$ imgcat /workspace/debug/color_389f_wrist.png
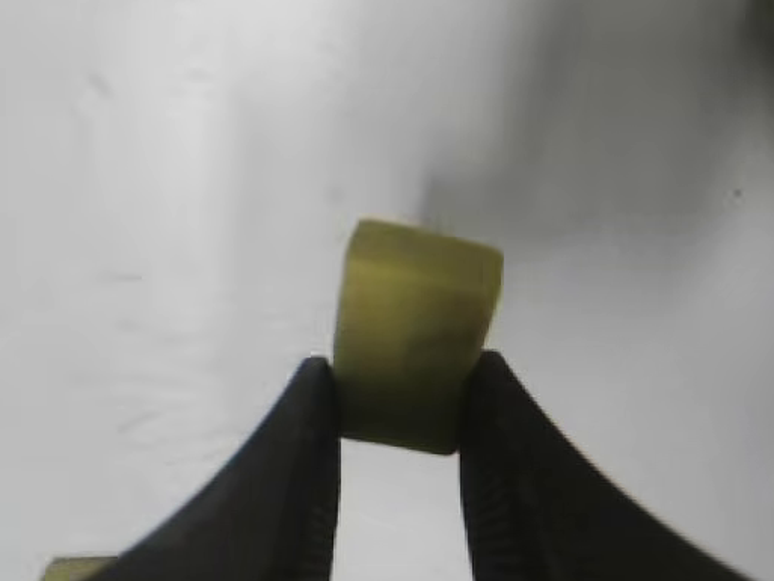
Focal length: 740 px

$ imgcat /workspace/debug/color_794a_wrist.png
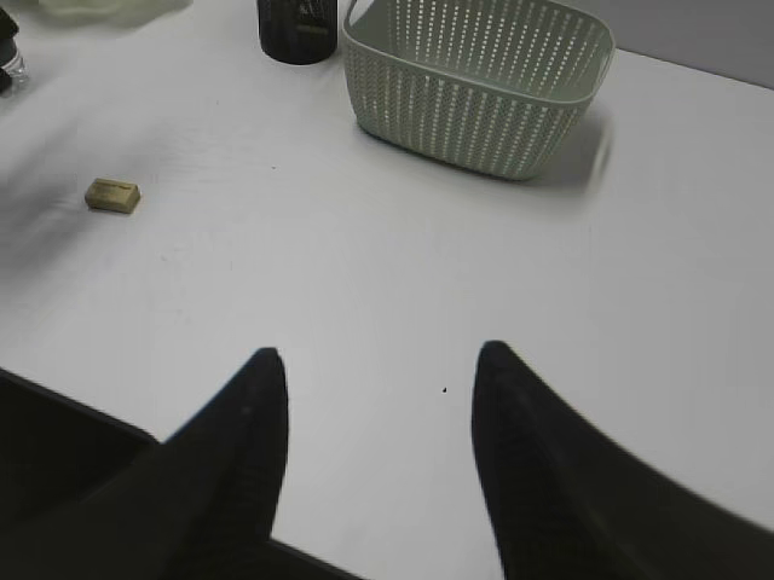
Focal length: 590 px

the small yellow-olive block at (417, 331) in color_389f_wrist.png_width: 2.1 centimetres
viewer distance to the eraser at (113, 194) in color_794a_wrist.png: 44.0 centimetres
